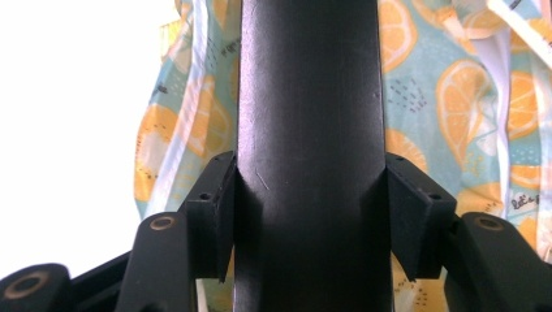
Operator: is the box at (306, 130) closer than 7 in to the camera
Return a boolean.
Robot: true
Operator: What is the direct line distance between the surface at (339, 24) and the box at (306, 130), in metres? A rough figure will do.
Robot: 0.04 m
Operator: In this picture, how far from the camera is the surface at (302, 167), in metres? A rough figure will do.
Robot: 0.09 m
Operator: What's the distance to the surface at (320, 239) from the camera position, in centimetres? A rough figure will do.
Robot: 8 cm
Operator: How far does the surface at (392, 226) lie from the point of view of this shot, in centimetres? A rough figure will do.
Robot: 8 cm
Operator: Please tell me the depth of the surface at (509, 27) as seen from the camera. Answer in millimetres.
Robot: 178 mm
